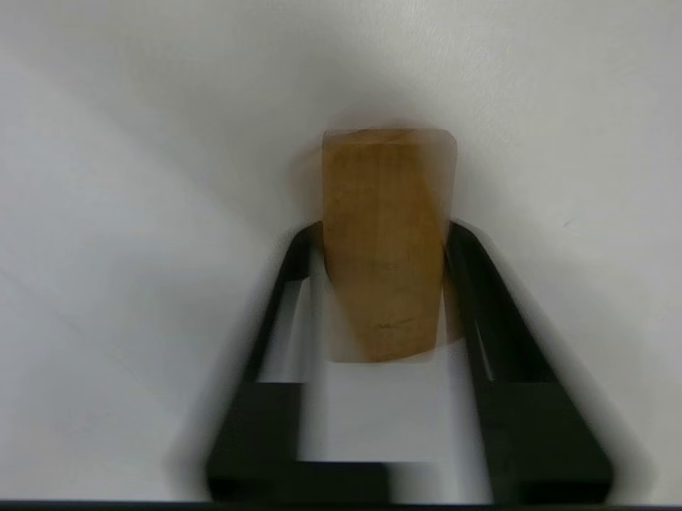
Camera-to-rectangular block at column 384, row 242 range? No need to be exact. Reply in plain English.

In camera coordinates, the rectangular block at column 384, row 242 has a depth of 131 mm.

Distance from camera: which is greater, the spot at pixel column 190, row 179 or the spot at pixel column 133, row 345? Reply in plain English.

When the spot at pixel column 190, row 179 and the spot at pixel column 133, row 345 are compared by camera distance, the farther is the spot at pixel column 133, row 345.

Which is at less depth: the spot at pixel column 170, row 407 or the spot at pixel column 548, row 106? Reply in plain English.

For the spot at pixel column 170, row 407 versus the spot at pixel column 548, row 106, closer to the camera is the spot at pixel column 548, row 106.

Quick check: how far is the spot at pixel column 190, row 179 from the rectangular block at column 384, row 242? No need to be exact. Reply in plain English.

The distance from the spot at pixel column 190, row 179 to the rectangular block at column 384, row 242 is 61 mm.

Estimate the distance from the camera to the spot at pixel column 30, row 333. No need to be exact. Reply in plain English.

The depth of the spot at pixel column 30, row 333 is 151 mm.

